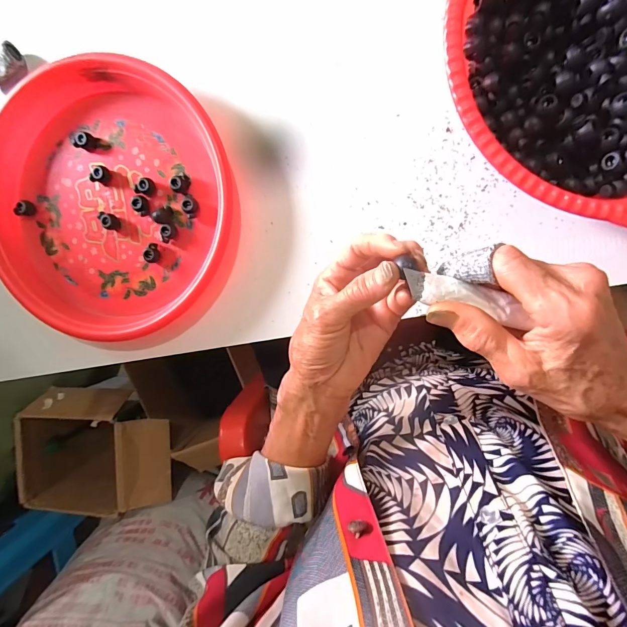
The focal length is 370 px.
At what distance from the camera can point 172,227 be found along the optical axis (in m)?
0.359

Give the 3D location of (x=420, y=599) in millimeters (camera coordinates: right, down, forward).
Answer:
(53, 142, 185)

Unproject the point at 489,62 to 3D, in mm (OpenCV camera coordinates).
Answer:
(127, -182, 269)

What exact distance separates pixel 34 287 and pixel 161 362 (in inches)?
14.47

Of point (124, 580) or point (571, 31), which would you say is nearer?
point (571, 31)

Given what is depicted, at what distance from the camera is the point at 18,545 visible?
2.586 ft

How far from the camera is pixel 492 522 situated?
224 millimetres

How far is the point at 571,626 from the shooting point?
0.506 ft

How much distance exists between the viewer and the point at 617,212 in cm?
23.2

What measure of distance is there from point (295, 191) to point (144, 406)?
1.803 ft

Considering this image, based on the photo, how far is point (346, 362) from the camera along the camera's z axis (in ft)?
0.899

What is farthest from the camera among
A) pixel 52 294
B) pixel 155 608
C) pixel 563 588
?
pixel 155 608

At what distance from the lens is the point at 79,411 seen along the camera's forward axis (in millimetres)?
675

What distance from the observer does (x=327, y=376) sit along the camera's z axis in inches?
10.58

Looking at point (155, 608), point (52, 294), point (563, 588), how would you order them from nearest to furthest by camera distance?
point (563, 588) < point (52, 294) < point (155, 608)

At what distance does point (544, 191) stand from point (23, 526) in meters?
1.121

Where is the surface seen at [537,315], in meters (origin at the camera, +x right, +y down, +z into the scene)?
(0.117, 0.001, 0.193)

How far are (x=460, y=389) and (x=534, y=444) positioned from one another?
0.075m

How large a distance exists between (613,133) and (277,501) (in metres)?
0.361

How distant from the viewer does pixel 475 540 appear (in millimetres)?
218

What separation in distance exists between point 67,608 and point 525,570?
2.067 ft

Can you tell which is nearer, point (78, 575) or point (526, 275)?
point (526, 275)
